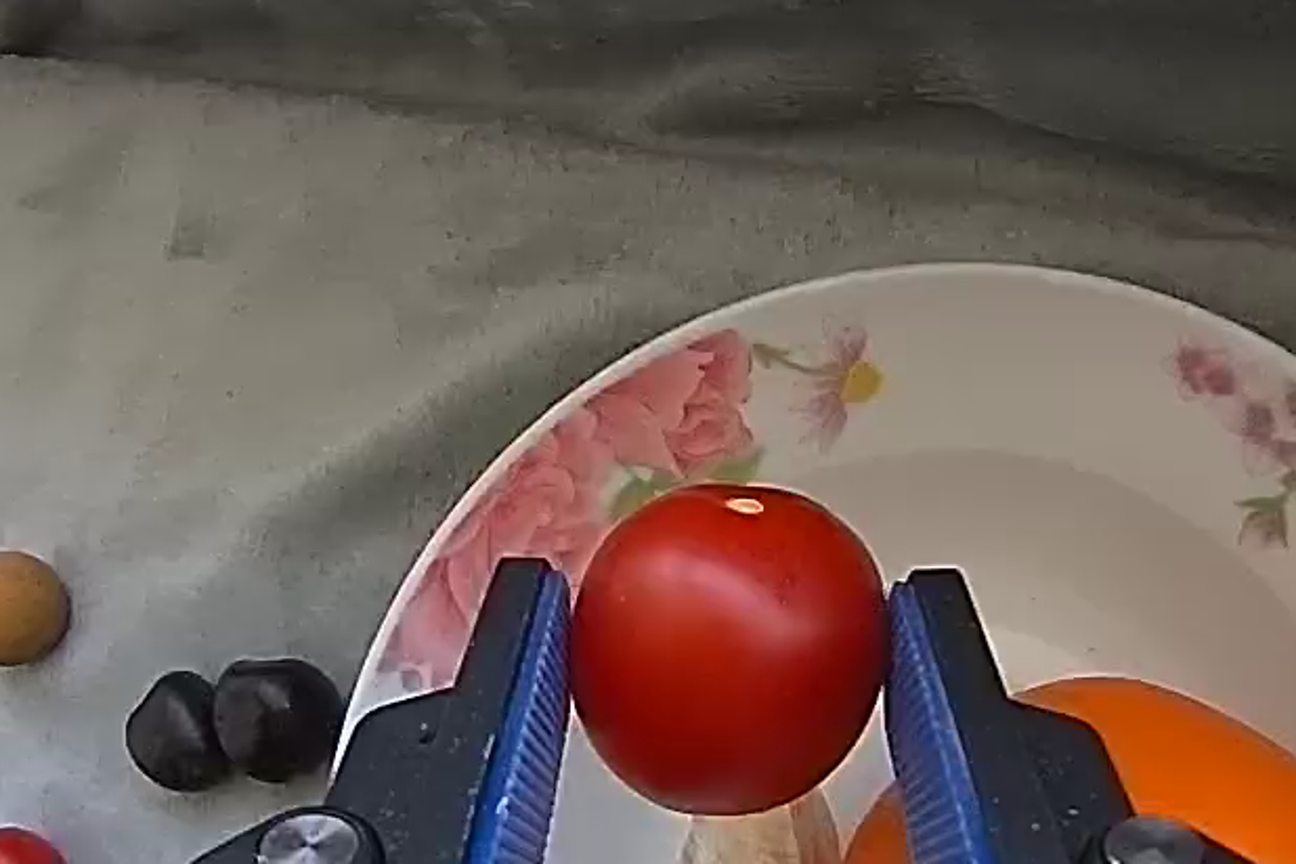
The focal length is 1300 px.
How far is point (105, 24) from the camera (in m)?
0.355
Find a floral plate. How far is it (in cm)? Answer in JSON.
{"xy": [1152, 489], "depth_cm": 17.3}
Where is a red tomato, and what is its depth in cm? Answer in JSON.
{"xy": [732, 621], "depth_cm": 11.2}
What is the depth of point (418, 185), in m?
0.271
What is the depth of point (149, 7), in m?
0.335
